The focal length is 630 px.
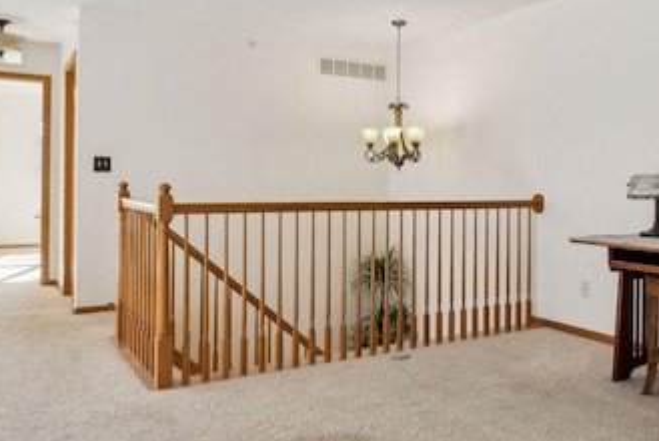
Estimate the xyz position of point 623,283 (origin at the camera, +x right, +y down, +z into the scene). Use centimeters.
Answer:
(160, 34, 337)

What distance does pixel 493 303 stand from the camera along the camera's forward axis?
16.2 ft

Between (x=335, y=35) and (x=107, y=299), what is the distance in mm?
2995

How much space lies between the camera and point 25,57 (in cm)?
631

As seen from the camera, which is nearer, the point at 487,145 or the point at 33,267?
the point at 487,145

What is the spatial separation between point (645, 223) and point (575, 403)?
147cm

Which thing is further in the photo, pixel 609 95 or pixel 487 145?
pixel 487 145

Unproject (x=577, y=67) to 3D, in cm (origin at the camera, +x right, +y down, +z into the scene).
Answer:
(177, -109, 434)

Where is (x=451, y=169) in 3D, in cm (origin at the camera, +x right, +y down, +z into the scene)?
(111, -47, 564)

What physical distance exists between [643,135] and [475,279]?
1480 mm

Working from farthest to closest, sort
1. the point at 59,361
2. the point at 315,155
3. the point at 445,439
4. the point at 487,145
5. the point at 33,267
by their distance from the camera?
the point at 33,267, the point at 315,155, the point at 487,145, the point at 59,361, the point at 445,439

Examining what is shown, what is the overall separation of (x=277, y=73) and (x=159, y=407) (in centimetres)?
361

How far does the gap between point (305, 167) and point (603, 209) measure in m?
2.85

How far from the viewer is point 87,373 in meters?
3.69

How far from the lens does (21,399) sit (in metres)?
3.27

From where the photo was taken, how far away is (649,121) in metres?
3.89

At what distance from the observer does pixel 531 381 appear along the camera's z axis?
11.3ft

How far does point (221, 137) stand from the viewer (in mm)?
5685

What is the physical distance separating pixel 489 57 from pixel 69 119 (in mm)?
3881

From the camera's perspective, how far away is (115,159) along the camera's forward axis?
525 centimetres

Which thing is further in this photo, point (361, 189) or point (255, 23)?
point (361, 189)

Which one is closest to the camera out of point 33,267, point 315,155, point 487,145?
point 487,145

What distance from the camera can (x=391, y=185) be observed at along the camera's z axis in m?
6.58
